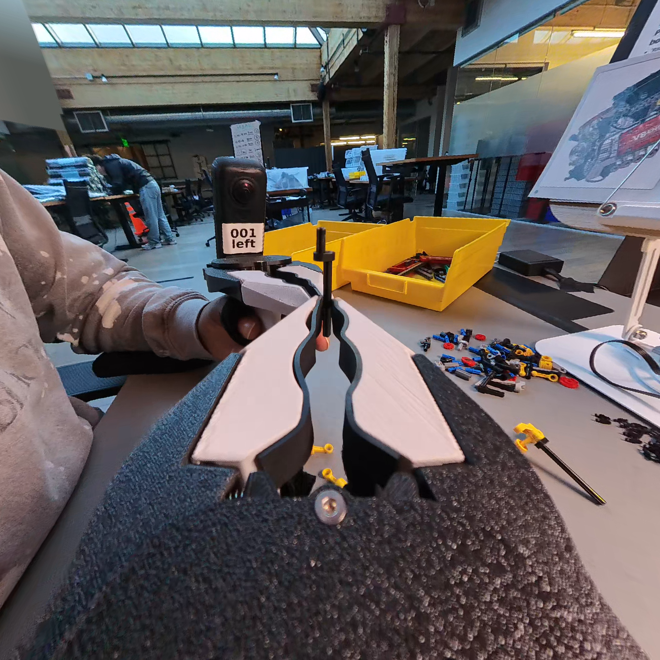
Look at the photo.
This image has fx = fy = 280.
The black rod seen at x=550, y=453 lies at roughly 208 mm from the camera.
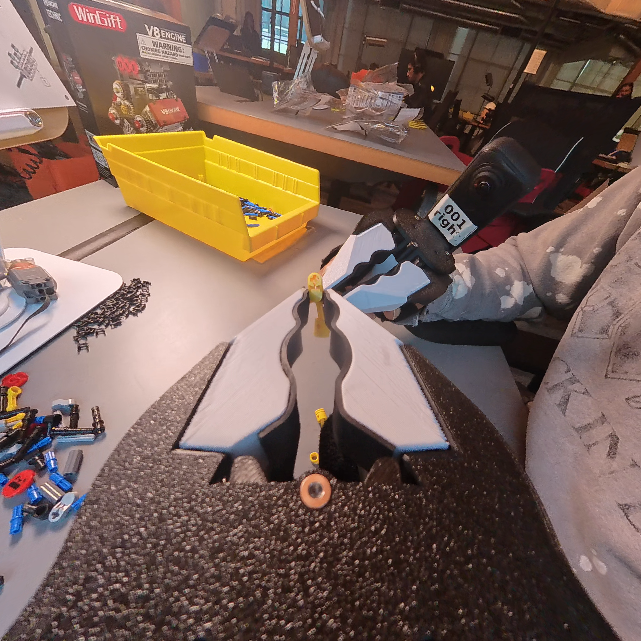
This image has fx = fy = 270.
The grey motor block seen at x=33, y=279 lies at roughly 276 mm from the camera.
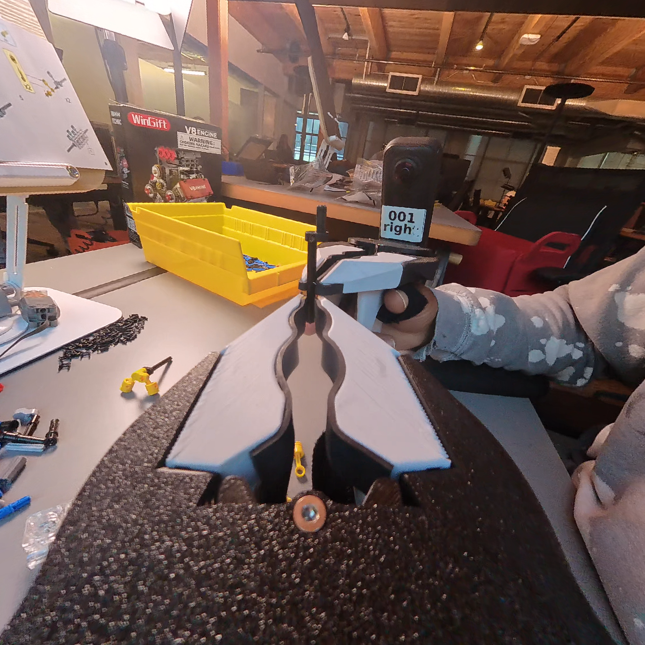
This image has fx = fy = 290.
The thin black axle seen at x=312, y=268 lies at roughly 151 mm from the camera.
